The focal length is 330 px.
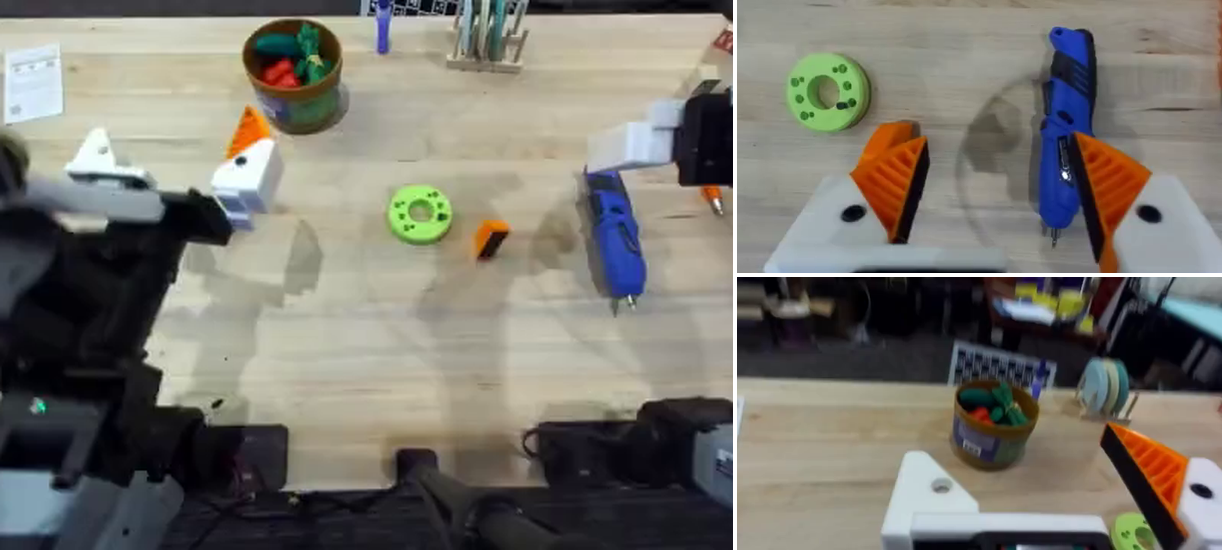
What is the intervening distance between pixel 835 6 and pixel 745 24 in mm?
114

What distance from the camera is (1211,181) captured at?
0.35 m

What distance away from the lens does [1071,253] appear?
0.38 meters

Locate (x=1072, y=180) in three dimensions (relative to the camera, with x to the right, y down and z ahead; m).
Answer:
(0.092, 0.043, 0.325)

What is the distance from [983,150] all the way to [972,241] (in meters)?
0.11

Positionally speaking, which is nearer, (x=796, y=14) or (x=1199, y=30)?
(x=1199, y=30)

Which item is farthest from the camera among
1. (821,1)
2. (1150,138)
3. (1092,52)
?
(821,1)

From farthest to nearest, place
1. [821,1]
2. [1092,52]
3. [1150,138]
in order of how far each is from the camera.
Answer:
[821,1]
[1150,138]
[1092,52]

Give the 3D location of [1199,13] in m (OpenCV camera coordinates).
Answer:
(0.235, -0.131, 0.337)

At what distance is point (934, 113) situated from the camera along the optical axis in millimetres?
378

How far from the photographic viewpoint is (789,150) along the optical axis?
0.40 meters

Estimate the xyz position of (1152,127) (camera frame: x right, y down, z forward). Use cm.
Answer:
(18.9, -0.9, 35.3)

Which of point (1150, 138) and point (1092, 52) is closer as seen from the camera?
point (1092, 52)

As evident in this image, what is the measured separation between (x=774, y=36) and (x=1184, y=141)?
1.577 feet

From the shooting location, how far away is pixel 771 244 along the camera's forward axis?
416mm

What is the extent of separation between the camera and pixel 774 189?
0.41 m

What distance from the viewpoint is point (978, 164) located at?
14.87 inches

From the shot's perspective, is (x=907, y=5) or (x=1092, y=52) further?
(x=907, y=5)

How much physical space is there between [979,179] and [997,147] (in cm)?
4.2

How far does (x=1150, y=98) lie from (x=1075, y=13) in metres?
0.12

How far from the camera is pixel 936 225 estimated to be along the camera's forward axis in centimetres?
39.0

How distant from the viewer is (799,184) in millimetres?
404

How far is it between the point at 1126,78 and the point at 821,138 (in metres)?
0.35
